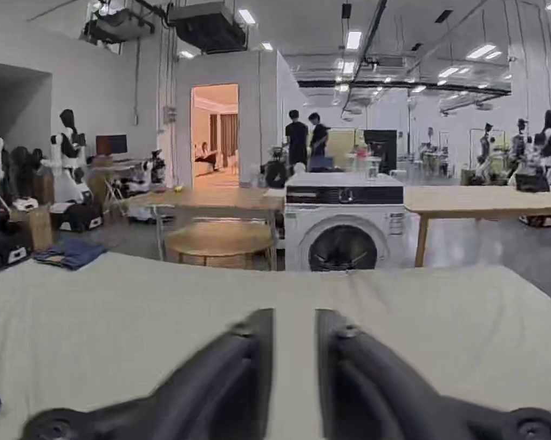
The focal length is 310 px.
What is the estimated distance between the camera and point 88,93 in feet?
15.366

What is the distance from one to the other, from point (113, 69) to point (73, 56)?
3.584 feet

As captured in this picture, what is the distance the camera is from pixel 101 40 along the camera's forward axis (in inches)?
196.04

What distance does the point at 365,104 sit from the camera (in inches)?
281.75

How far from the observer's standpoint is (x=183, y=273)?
3.694 ft

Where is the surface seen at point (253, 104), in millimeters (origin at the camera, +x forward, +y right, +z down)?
(6152, -488, -2418)

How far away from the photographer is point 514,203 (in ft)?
4.444

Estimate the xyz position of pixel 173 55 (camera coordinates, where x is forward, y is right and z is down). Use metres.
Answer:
(5.904, -2.330, -3.576)

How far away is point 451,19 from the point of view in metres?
6.409

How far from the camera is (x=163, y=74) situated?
5725 millimetres

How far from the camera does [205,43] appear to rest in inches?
210.89

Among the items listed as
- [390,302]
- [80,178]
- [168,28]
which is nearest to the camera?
[390,302]

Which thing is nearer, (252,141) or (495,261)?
(495,261)

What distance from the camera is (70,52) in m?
4.058

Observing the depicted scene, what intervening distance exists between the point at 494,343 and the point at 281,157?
100.21 inches

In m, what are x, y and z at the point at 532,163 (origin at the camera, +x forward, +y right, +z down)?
(3.617, 4.009, -0.747)

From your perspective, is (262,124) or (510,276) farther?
(262,124)

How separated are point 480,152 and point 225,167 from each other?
5.871m

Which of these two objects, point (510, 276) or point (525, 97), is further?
point (525, 97)

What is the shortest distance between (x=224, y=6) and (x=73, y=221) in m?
4.249

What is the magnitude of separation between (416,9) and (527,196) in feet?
25.878

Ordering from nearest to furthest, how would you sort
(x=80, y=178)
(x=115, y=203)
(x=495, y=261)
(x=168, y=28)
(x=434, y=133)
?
(x=495, y=261), (x=80, y=178), (x=115, y=203), (x=168, y=28), (x=434, y=133)

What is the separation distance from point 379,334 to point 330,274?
414mm
